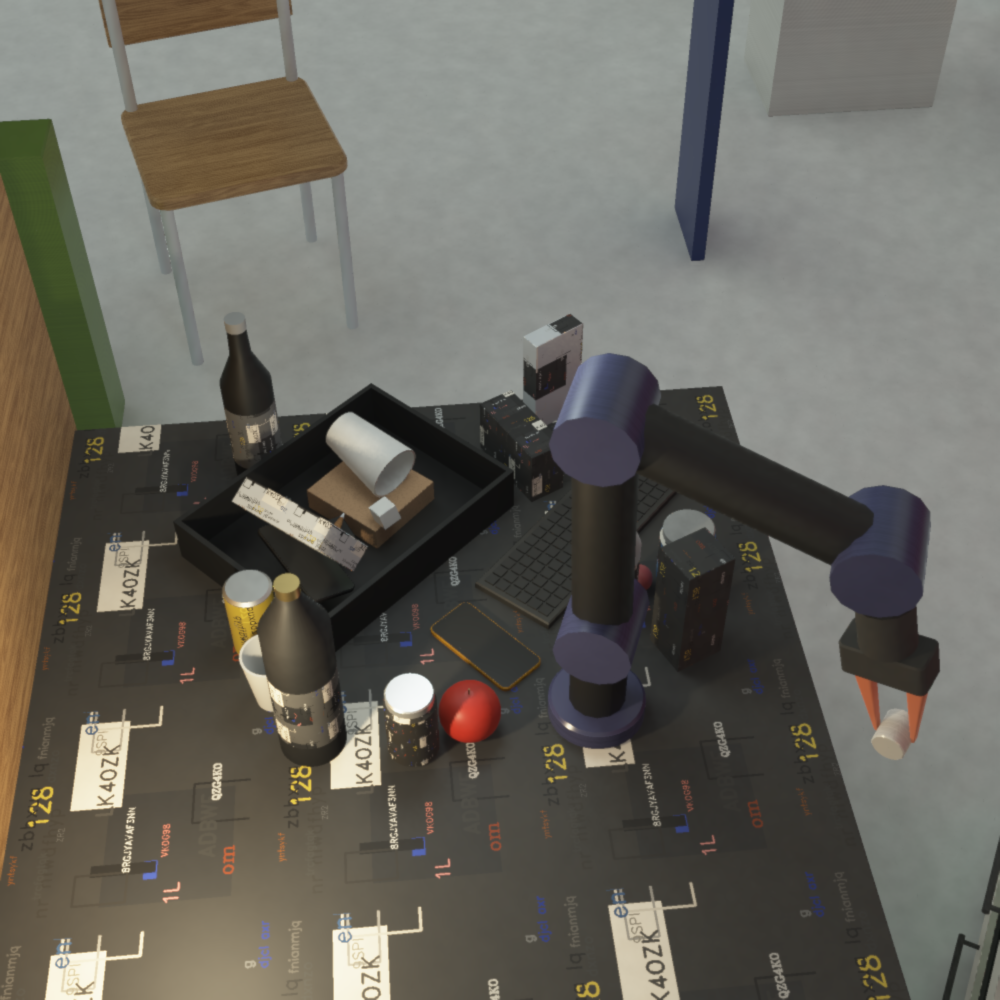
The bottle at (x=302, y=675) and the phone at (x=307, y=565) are 0.3 m apart.
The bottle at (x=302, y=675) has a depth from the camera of 1.7 m.
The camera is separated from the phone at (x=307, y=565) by 2.0 m.
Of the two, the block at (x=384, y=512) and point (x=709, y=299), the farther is point (x=709, y=299).
